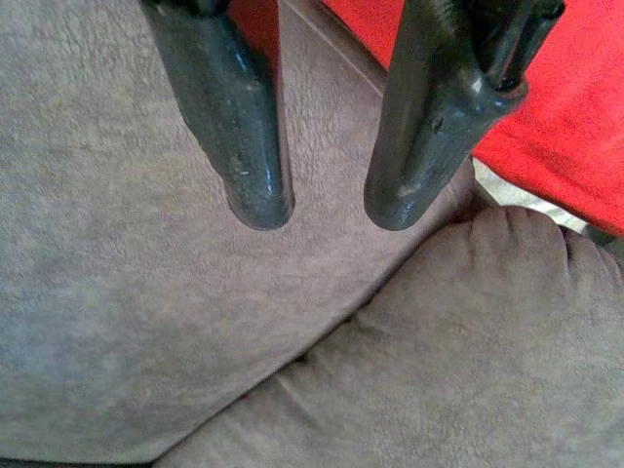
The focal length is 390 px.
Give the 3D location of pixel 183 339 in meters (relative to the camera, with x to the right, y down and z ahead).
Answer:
(-0.100, 0.081, 0.292)

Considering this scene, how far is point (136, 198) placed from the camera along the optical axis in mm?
215

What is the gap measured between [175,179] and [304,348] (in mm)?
194

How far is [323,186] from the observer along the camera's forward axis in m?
0.248

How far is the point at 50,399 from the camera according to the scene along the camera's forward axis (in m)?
0.314

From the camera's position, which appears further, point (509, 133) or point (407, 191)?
point (509, 133)

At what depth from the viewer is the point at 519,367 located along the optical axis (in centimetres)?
24.3

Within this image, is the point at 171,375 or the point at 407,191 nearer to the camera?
the point at 407,191

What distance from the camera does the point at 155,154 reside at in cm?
20.6

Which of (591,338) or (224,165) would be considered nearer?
(224,165)

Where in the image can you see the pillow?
[574, 108]

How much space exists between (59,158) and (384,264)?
0.724ft

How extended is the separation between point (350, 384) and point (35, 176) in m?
0.248

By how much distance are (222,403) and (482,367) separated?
0.252 meters

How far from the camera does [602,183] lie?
208 mm

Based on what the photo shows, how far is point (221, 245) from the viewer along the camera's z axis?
0.247 meters

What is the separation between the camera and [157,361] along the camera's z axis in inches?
11.95

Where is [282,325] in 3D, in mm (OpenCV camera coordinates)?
(-26, 74, 308)
